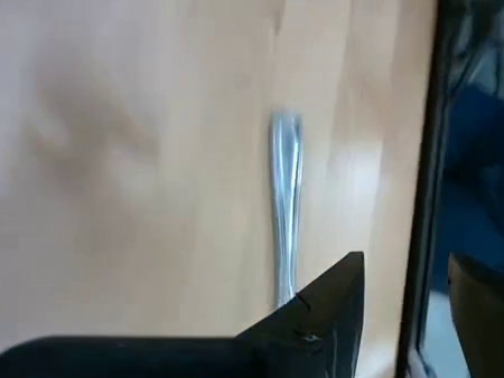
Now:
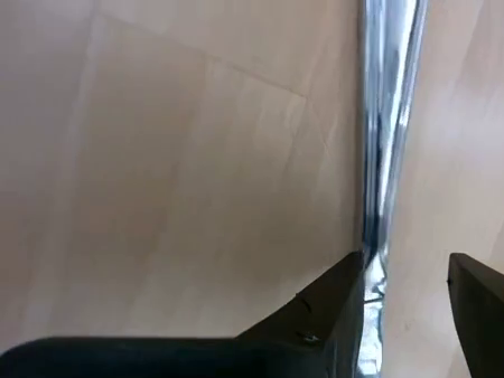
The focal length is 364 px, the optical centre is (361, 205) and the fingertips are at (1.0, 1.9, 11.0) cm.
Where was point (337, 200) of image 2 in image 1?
[262, 259]
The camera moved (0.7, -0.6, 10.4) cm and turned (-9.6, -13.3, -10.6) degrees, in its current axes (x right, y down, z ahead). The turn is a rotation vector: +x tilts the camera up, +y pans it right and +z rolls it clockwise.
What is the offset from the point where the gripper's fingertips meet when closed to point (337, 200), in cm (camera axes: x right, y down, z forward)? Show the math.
In image 1: (262, 259)
Lens distortion: too large to triangulate
Depth ≈ 10.8 cm
Right of the camera = (x - centre x) · depth / focal length = (337 - 361) · 10.8 / 364 = -0.7 cm
Down from the camera = (y - centre y) · depth / focal length = (200 - 205) · 10.8 / 364 = -0.1 cm
From the fingertips = (right, down, depth) - fingertips = (-0.7, -0.1, 10.8) - (1.0, 1.9, 11.0) = (-1.7, -2.0, -0.2) cm
Between the fingers? no
